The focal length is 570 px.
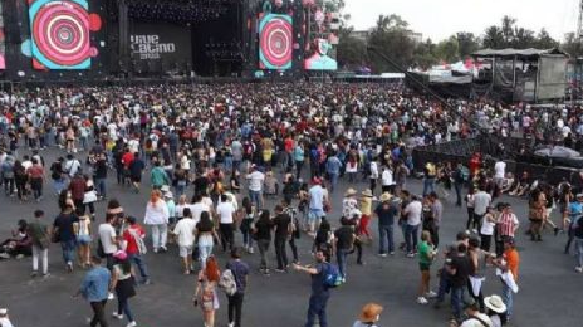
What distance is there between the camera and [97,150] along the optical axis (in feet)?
49.2

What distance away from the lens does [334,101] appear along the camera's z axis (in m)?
30.0

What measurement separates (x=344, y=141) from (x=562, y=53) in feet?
76.5

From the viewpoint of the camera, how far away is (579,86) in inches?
1294

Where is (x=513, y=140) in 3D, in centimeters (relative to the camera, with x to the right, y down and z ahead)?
(786, -82, 1973)

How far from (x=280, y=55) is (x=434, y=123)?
95.2ft

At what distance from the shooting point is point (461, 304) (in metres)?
7.52

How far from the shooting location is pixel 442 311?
786cm

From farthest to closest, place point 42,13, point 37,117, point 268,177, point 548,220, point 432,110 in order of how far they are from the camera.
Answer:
point 42,13 → point 432,110 → point 37,117 → point 268,177 → point 548,220

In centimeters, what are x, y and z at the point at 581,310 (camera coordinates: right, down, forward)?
(408, 206, 789)

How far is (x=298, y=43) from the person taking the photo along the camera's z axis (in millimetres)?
50105

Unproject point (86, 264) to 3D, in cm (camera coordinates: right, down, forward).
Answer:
(-337, 166, 947)

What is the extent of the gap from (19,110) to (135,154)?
11.9 meters

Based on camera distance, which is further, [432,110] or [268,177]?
[432,110]

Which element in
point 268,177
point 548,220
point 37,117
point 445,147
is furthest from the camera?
point 37,117

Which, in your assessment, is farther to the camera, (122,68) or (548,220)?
(122,68)

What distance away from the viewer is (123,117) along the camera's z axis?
21.0 metres

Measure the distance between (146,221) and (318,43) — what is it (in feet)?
145

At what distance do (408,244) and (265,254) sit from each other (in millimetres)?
2586

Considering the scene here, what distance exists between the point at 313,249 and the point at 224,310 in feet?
8.93

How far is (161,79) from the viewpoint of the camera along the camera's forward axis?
4041 cm

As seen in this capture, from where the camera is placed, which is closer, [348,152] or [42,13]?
[348,152]

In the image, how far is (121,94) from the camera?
3144cm
